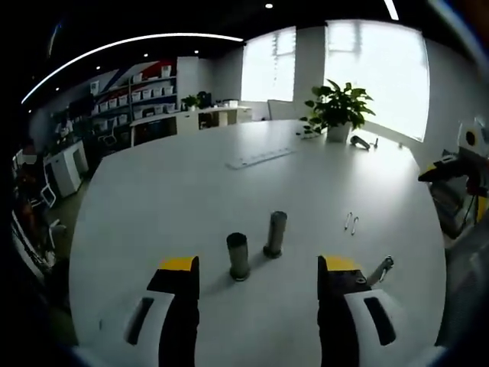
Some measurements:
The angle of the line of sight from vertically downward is 60°.
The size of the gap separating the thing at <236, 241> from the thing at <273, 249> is 3.4 cm.
